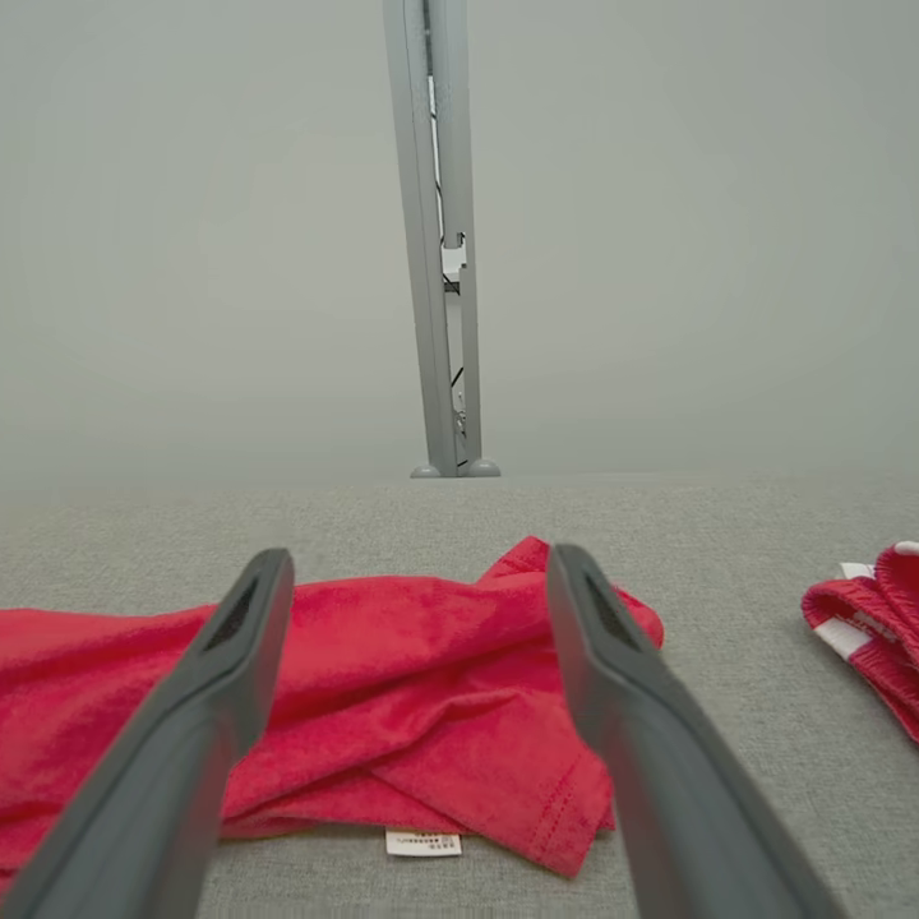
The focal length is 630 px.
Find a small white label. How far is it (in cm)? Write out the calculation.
Location: (403, 840)
Endpoints: (387, 841), (460, 847)
Size in the image = sqrt((460 - 387)^2 + (847 - 841)^2) = 73 px
Physical size ≈ 2.5 cm
Depth = focal length * physical size / size in the image = 630 * 2.5 / 73 = 21.6 cm
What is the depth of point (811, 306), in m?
0.640
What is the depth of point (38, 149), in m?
0.653
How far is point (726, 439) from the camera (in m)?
0.724
